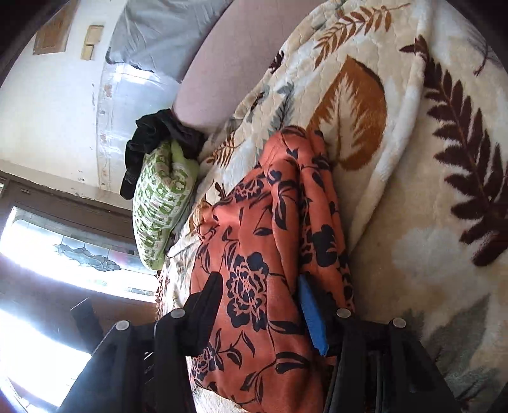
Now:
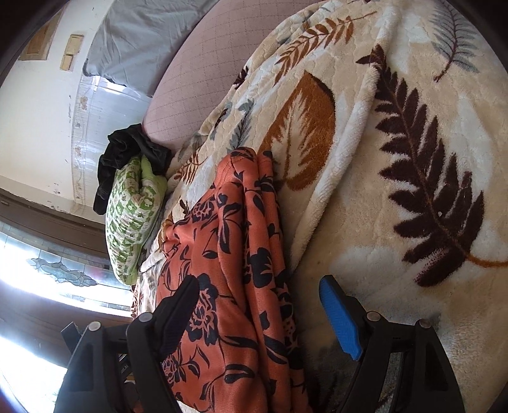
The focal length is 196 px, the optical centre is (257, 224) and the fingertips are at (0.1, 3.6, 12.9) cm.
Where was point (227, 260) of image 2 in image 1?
[283, 237]
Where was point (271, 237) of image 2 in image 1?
[333, 215]
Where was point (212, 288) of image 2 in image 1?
[266, 268]
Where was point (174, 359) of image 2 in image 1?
[209, 346]
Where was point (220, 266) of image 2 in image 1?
[275, 244]
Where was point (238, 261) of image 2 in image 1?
[294, 240]
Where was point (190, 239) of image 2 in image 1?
[235, 219]
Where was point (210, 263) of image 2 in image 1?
[263, 241]
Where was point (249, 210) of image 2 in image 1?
[308, 187]
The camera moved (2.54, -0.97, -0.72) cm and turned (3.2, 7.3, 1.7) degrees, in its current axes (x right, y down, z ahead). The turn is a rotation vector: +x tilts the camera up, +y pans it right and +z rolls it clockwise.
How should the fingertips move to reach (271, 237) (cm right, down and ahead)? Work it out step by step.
Match in image 1: (333, 215)
Lens distortion: too large to triangulate
Estimated depth ≈ 14.3 cm
Right of the camera = (x - centre x) * depth / focal length = (271 - 257) * 14.3 / 196 = 1.0 cm
Down from the camera = (y - centre y) * depth / focal length = (237 - 224) * 14.3 / 196 = 0.9 cm
From the fingertips = (right, down, depth) - fingertips = (1.0, 0.9, 14.3) - (0.1, 3.6, 12.9) = (0.9, -2.7, 1.4) cm
Between the fingers? no
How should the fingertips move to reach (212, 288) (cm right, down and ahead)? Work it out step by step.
Match in image 1: (266, 268)
Lens distortion: too large to triangulate
Estimated depth ≈ 13.6 cm
Right of the camera ≈ -3.3 cm
Down from the camera ≈ 4.7 cm
From the fingertips = (right, down, depth) - fingertips = (-3.3, 4.7, 13.6) - (0.1, 3.6, 12.9) = (-3.4, 1.1, 0.7) cm
Between the fingers? maybe
